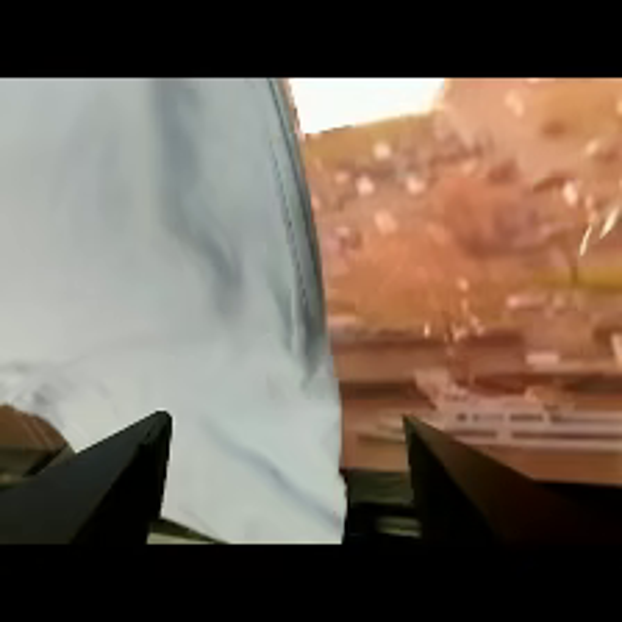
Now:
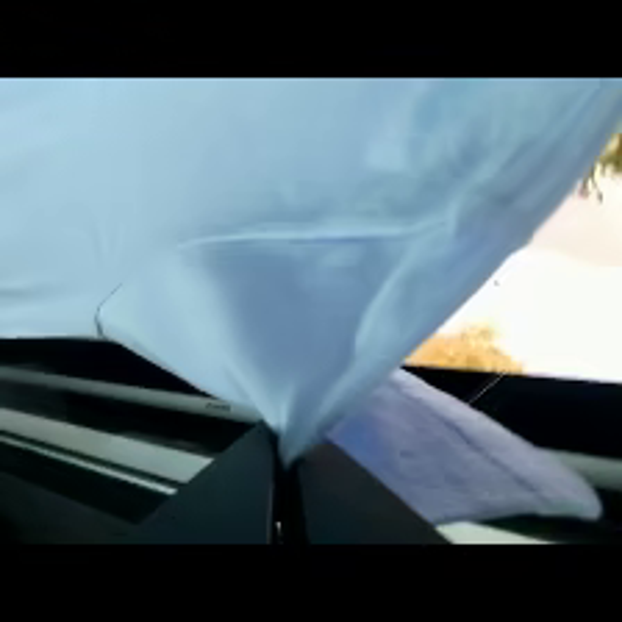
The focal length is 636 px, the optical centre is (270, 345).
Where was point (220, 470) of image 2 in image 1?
on the gripper
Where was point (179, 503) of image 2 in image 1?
on the gripper
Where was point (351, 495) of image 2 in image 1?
on the gripper
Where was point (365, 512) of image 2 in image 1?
on the gripper
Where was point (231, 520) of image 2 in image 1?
on the gripper
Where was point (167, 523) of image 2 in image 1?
on the gripper
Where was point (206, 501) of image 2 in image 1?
on the gripper
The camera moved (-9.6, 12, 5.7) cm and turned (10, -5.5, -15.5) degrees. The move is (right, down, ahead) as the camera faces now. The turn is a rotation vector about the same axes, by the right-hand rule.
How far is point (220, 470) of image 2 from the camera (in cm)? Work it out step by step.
Same point in image 1: it moves with the camera, so can't triangulate
Depth ≈ 15.4 cm
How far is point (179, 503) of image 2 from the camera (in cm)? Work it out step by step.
Same point in image 1: it moves with the camera, so can't triangulate
Depth ≈ 13.8 cm
